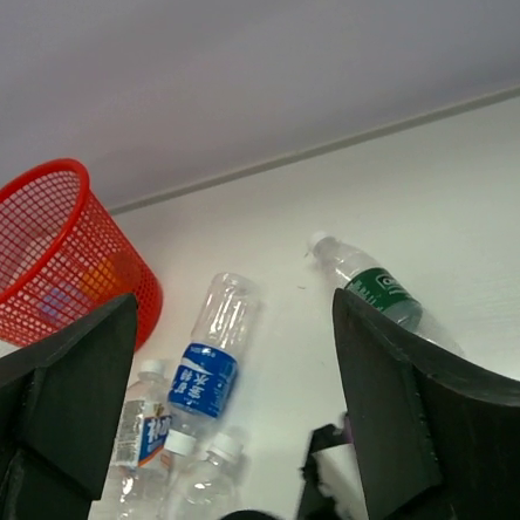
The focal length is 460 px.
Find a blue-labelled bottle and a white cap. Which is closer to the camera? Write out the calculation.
Blue-labelled bottle: pixel (205, 376), depth ≈ 49.5 cm
White cap: pixel (226, 446), depth ≈ 44.9 cm
Depths: 44.9 < 49.5
Answer: white cap
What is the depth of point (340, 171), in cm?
67.3
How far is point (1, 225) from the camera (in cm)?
65.8
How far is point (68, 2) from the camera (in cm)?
61.8
